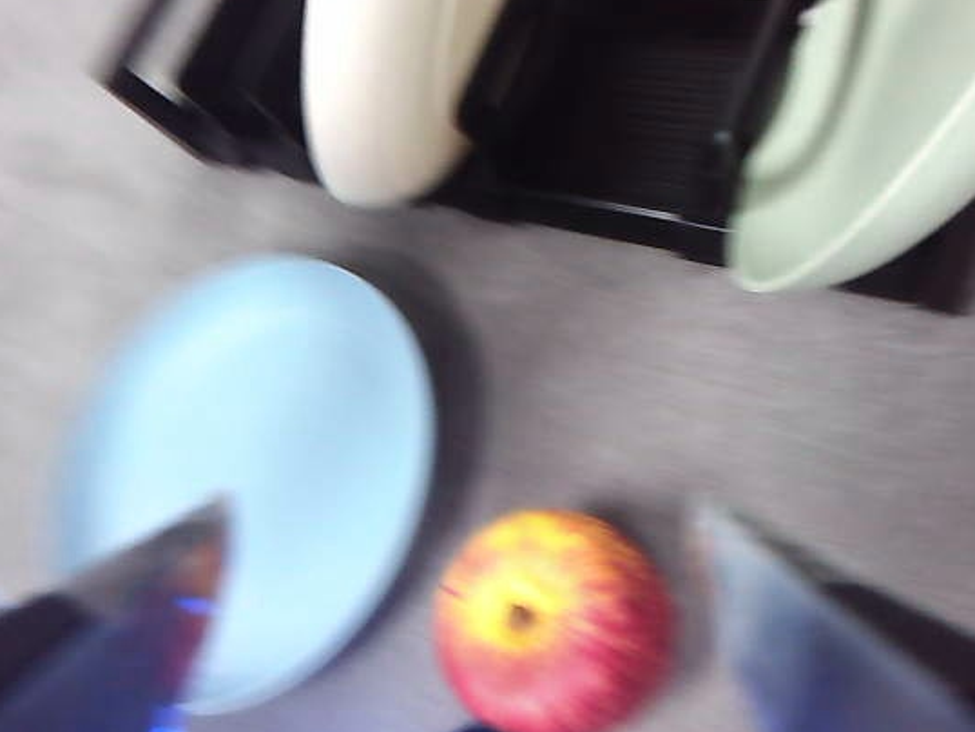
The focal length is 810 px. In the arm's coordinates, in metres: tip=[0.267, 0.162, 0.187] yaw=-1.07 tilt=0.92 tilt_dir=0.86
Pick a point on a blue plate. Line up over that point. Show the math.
Blue plate: at (243, 471)
Where the gripper would land: (641, 632)
Offset right in the image: about -0.187 m
Offset up in the image: about 0.087 m
Image right, in the arm's axes = (cos(yaw), sin(yaw)) = (cos(-1.07), sin(-1.07)) = (0.480, -0.877)
Image up, in the arm's axes = (-sin(yaw), cos(yaw)) = (0.877, 0.480)
Move = offset right * image right + offset up * image up = -0.187 * (0.480, -0.877) + 0.087 * (0.877, 0.480) = (-0.013, 0.206) m
New position = tip + move = (0.267, 0.162) + (-0.013, 0.206) = (0.254, 0.368) m
Distance to move = sqrt((-0.013)^2 + 0.206^2) = 0.206 m
Lined up to begin with (within 0.02 m)? 0.206 >= 0.02, so no
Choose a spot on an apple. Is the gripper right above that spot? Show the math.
Apple: at (553, 627)
Where the gripper would land: (641, 632)
Offset right in the image: about -0.024 m
Offset up in the image: about 0.000 m
Image right, in the arm's axes = (cos(yaw), sin(yaw)) = (cos(-1.07), sin(-1.07)) = (0.480, -0.877)
Image up, in the arm's axes = (-sin(yaw), cos(yaw)) = (0.877, 0.480)
Move = offset right * image right + offset up * image up = -0.024 * (0.480, -0.877) + 0.000 * (0.877, 0.480) = (-0.012, 0.021) m
New position = tip + move = (0.267, 0.162) + (-0.012, 0.021) = (0.255, 0.183) m
Distance to move = sqrt((-0.012)^2 + 0.021^2) = 0.024 m
Lined up (within 0.02 m)? 0.024 >= 0.02, so no
